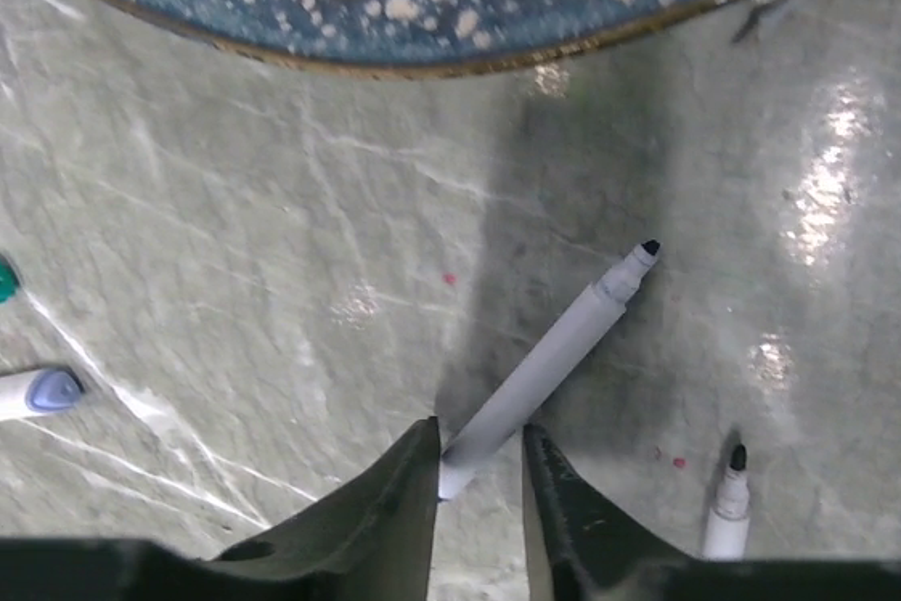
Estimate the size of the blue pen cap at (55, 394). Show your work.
Real size ≈ 1.1 cm
Opposite edges: (37, 377), (68, 407)
Size in the image = √((68 − 37)² + (407 − 377)²) = 43 px
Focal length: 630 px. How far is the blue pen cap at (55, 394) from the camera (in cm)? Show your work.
Depth = focal length × real size / size in the image = 630 × 1.1 / 43 = 16.1 cm
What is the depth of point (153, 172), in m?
0.141
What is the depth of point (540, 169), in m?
0.121
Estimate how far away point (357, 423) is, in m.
0.163
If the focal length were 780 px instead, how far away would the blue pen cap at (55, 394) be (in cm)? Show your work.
Depth = focal length × real size / size in the image = 780 × 1.1 / 43 = 20.0 cm
